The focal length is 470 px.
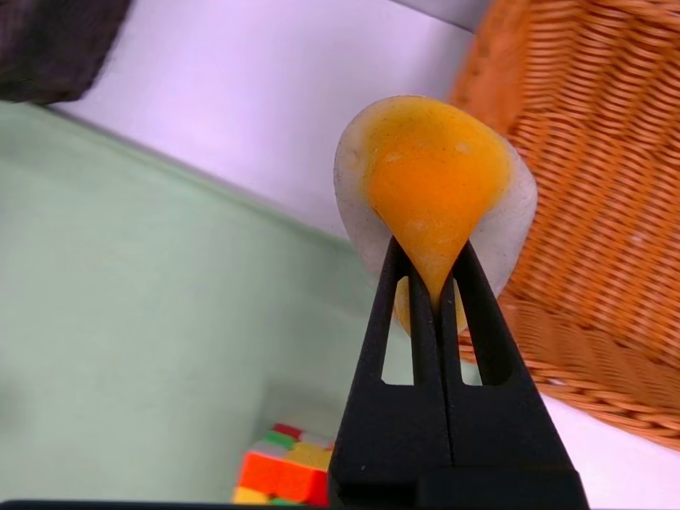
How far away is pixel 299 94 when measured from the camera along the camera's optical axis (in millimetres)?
325

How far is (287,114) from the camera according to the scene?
324 millimetres

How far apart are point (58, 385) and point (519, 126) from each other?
13.50 inches

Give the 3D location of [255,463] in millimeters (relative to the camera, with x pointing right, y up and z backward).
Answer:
(-42, -106, -242)

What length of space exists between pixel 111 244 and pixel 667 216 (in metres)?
0.364

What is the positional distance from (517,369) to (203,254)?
268 mm

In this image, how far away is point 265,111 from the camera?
1.070 ft

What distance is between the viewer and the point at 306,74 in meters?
0.326

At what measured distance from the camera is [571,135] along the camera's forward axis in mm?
296

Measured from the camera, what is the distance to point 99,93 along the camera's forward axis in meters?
0.339

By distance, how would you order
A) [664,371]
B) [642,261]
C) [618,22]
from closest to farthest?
[618,22], [664,371], [642,261]

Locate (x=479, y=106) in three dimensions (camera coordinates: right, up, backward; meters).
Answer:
(0.073, 0.077, -0.239)

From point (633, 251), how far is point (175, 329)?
0.299 metres

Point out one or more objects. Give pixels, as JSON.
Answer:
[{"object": "food", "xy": [440, 169]}]

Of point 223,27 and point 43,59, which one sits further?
point 223,27

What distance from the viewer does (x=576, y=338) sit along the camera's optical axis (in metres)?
0.256

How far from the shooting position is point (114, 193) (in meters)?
0.328

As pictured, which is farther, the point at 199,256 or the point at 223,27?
the point at 223,27
